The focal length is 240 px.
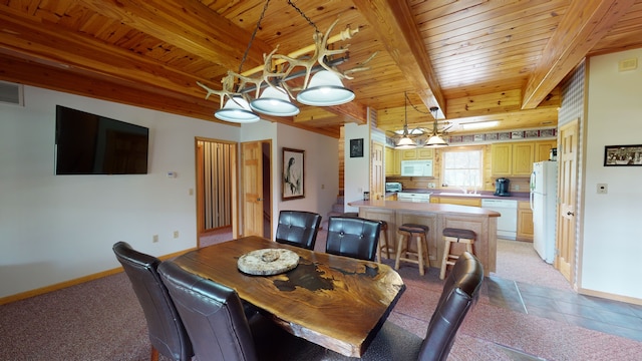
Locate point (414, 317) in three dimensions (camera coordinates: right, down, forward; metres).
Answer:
(0.88, 1.28, 2.24)

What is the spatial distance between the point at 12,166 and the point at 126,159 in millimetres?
959

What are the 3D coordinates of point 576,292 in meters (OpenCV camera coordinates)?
(2.86, 1.25, 2.69)

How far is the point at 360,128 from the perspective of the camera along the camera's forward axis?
14.7 feet

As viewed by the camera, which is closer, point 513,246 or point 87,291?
point 87,291

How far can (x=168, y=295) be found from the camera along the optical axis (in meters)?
1.21

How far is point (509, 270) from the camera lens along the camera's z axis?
10.9ft

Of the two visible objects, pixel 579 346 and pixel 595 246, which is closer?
pixel 579 346

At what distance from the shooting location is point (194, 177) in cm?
416

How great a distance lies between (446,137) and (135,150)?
634 cm

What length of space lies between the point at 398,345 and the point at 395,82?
3.01m

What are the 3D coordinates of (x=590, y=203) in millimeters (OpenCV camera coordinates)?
(2901, 243, 2582)

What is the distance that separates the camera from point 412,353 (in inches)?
47.1

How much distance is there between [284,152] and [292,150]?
0.23 metres

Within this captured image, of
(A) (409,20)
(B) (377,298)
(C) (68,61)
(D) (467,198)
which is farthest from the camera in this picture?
(D) (467,198)

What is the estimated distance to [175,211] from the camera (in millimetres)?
3920

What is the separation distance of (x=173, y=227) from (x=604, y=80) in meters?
5.81

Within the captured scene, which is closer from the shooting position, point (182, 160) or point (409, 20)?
point (409, 20)

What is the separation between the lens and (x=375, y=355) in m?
1.19

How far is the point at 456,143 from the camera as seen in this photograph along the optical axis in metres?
5.76

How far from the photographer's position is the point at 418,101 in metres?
4.01

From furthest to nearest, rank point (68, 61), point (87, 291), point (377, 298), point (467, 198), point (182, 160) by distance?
point (467, 198) → point (182, 160) → point (87, 291) → point (68, 61) → point (377, 298)

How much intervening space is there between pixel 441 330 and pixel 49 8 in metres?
3.41
